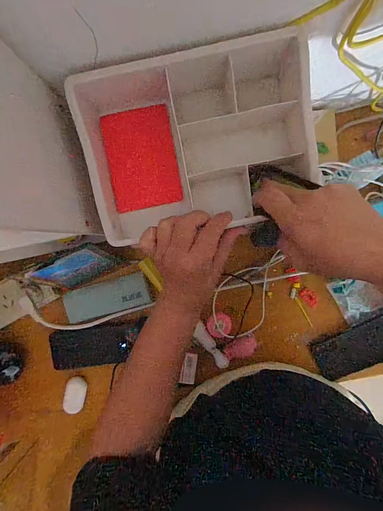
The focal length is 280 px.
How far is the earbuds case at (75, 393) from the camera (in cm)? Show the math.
Opposite edges: (79, 376), (70, 415)
Actual span ≈ 7.7 cm
Apparent span = √((79 − 70)² + (415 − 376)²) = 40 px
Distance from the camera = focal length × actual span / apparent span = 280 × 7.7 / 40 = 53.9 cm
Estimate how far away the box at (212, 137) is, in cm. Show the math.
Opposite edges: (86, 163), (311, 107)
Actual span ≈ 25.0 cm
Apparent span = √((311 − 86)² + (163 − 107)²) = 232 px
Distance from the camera = focal length × actual span / apparent span = 280 × 25.0 / 232 = 30.2 cm
